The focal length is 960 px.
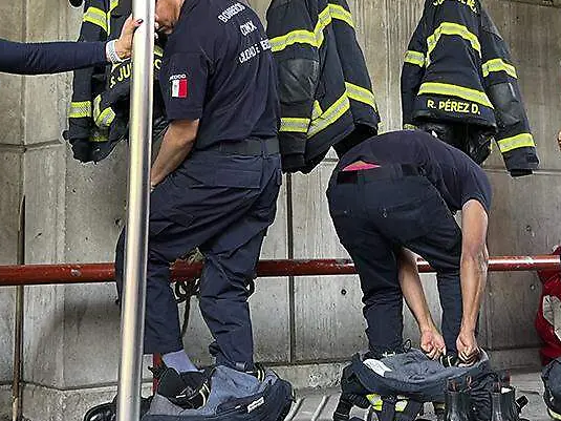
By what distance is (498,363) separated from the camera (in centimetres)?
601

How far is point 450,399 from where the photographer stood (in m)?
3.30

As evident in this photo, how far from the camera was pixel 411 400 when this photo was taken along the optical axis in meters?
3.70

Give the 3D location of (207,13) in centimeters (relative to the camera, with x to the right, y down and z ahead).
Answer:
(-27, -71, 345)

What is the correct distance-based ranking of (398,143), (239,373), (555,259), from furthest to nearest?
(555,259) > (398,143) > (239,373)

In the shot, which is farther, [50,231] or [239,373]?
[50,231]

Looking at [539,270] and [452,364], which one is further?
[539,270]

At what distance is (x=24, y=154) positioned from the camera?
4.55 m

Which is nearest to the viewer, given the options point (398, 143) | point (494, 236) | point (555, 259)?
point (398, 143)

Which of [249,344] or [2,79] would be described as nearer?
[249,344]

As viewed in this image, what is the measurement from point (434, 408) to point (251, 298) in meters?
1.57

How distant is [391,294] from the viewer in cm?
409

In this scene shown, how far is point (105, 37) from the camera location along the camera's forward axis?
383 centimetres

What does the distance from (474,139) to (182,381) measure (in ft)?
7.48

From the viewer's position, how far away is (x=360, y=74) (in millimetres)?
4361

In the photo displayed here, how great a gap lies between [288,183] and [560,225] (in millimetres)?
2088

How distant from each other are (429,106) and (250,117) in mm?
1470

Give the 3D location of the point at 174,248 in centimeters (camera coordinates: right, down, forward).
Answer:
(-38, 13, 339)

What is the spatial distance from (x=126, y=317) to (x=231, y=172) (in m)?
1.04

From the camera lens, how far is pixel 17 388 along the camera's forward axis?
14.5ft

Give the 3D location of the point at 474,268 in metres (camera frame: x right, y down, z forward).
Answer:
(0.73, 0.22, 3.69)

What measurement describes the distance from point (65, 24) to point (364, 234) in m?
1.65

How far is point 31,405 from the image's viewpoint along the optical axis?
14.2 feet
